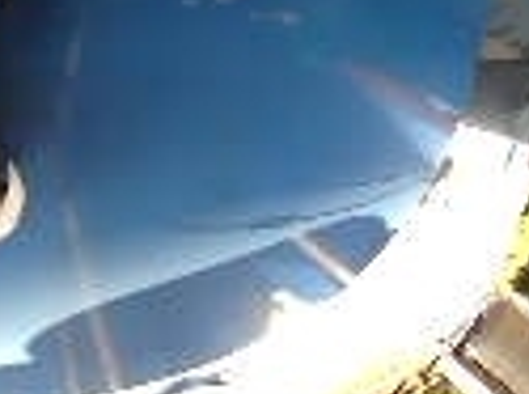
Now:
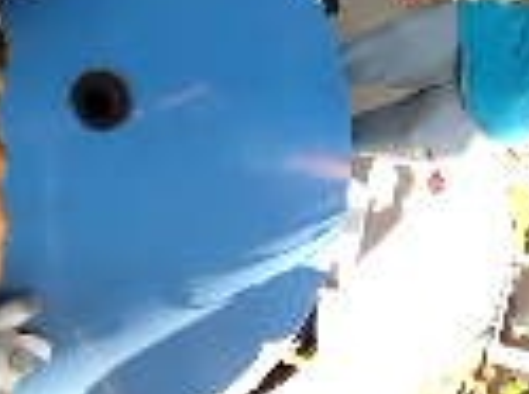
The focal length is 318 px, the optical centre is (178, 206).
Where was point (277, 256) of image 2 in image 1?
[345, 206]
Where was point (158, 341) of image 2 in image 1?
[159, 284]
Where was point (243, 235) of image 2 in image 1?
[322, 164]
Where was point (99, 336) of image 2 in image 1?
[69, 263]
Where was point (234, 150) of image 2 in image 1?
[355, 35]
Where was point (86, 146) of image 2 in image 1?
out of view
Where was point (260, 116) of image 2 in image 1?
[396, 6]
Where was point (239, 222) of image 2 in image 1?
[324, 143]
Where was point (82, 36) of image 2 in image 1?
out of view
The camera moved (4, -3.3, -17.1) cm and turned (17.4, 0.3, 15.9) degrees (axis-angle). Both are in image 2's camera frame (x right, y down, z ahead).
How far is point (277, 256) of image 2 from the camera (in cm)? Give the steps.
Same point in image 1: (345, 206)
Lens distortion: too large to triangulate
Estimated depth ≈ 52.0 cm
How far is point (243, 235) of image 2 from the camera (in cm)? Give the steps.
Same point in image 1: (322, 164)
Lens distortion: too large to triangulate
Estimated depth ≈ 47.8 cm
